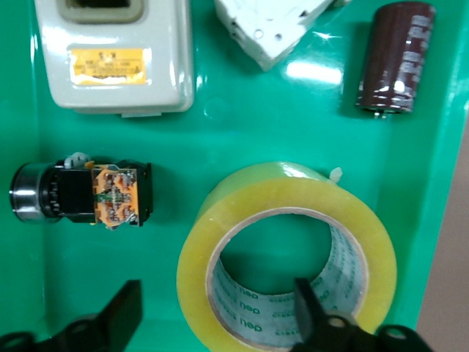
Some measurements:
- In the camera's image, would moving the white breaker seen at column 118, row 55 straight to the right head it toward the tape seen at column 231, row 318?
- Yes
- Suppose a coordinate system puts the tape seen at column 231, row 318 at a higher x than the white breaker seen at column 118, row 55. Toward which image side, left or right, does x increase?
- Right
